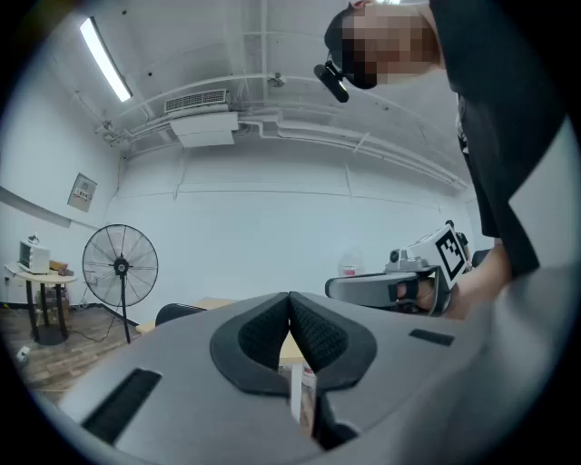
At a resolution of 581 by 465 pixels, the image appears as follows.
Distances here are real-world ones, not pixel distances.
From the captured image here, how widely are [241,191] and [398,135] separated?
3156 millimetres

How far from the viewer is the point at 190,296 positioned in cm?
146.0

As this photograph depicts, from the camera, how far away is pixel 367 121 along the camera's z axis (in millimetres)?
1832

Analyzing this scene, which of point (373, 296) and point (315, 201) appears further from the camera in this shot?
point (315, 201)

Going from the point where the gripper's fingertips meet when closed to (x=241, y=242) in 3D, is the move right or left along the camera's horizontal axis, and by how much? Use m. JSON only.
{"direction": "left", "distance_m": 0.622}

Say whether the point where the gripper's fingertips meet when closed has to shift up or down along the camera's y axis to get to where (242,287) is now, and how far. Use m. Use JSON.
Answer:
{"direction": "down", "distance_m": 0.668}

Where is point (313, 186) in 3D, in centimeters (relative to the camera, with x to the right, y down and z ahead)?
(36.6, -63.2, 197.5)

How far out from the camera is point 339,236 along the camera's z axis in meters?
1.837

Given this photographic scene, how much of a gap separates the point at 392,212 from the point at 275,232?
199.3 cm

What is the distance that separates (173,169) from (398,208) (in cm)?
400.1

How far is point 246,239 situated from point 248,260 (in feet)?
0.877

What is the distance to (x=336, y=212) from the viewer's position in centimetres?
191.2

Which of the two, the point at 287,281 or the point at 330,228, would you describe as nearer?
the point at 287,281

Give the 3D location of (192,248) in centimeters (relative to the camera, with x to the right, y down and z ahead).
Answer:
(-128.1, 25.8, 161.1)

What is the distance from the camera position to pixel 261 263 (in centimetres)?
166.5

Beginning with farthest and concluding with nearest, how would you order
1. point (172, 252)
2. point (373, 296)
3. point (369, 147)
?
point (369, 147) → point (172, 252) → point (373, 296)

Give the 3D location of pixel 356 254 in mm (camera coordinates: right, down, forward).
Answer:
(793, 303, 1513)

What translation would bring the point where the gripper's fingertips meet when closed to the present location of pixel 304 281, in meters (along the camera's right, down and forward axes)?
(0.188, 0.615, 1.554)

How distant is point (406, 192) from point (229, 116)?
3.252 metres

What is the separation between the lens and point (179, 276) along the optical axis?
149.9 centimetres

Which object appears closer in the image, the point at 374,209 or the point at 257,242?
the point at 257,242

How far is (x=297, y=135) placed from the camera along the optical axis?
162.6cm

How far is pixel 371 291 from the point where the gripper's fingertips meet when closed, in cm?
8.1

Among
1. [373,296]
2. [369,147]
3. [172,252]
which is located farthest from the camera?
[369,147]

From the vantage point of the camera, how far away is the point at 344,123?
1964mm

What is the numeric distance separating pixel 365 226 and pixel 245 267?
178.6 centimetres

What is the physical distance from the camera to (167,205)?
5.567ft
